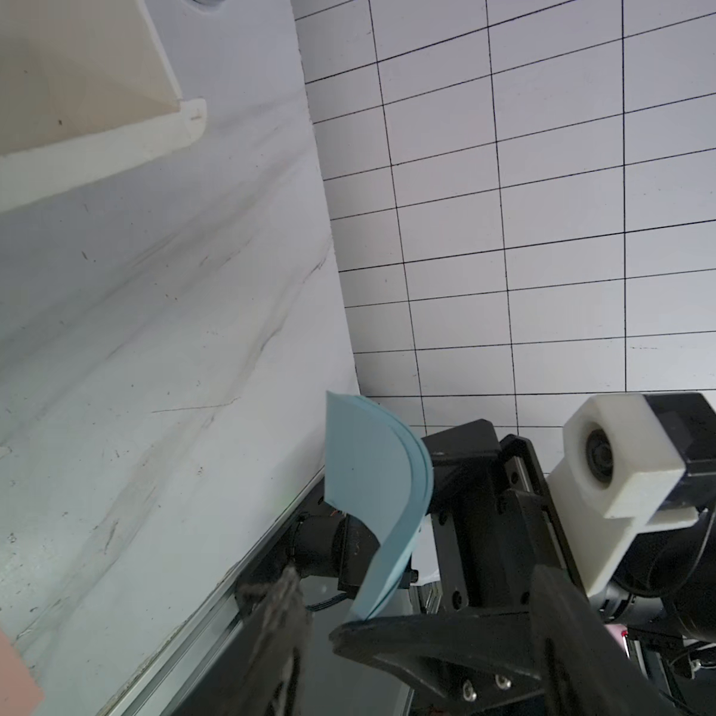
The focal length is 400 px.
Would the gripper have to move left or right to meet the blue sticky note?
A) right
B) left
B)
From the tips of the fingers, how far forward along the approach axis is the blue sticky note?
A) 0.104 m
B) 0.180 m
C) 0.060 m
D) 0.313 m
C)
